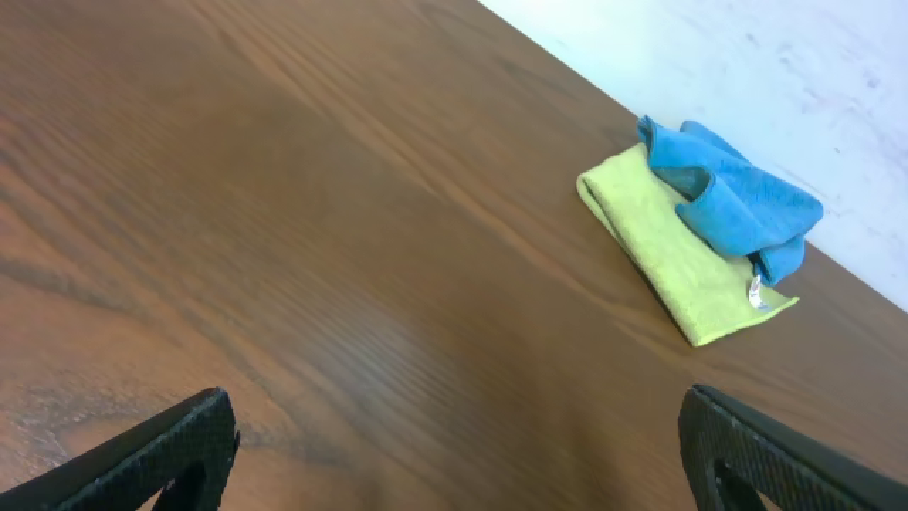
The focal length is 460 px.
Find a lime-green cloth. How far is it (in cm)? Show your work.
Location: (701, 281)
Edge pixels: (592, 169), (749, 326)
Size in the image = sqrt((749 - 592)^2 + (326 - 169)^2) = 222 px
Physical size ≈ 18.7 cm
Distance from the camera = focal length * physical size / size in the image = 460 * 18.7 / 222 = 38.7 cm
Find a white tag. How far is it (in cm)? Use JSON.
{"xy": [758, 304], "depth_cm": 41.5}
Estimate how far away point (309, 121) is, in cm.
31.5
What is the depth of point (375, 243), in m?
0.278
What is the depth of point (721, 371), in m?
0.350
